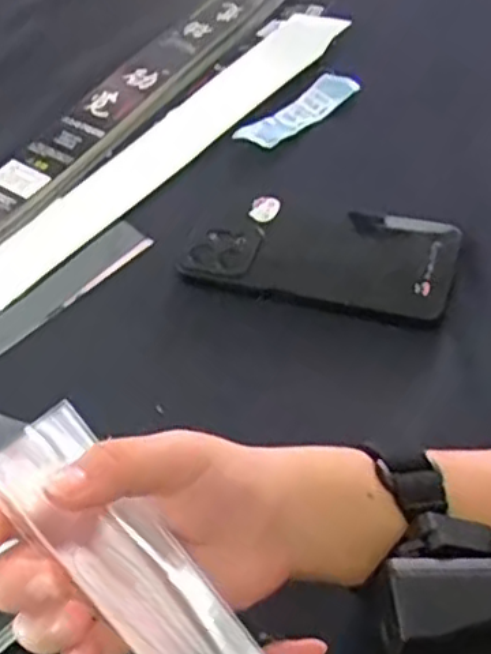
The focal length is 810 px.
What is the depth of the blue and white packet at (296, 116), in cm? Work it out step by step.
Endpoints: (251, 144), (352, 79)
Actual size: about 9.2 cm
Size in pixels = sqrt((352 - 251)^2 + (144 - 79)^2) = 120 px
Depth = focal length * actual size / size in pixels = 810 * 9.2 / 120 = 62.1 cm
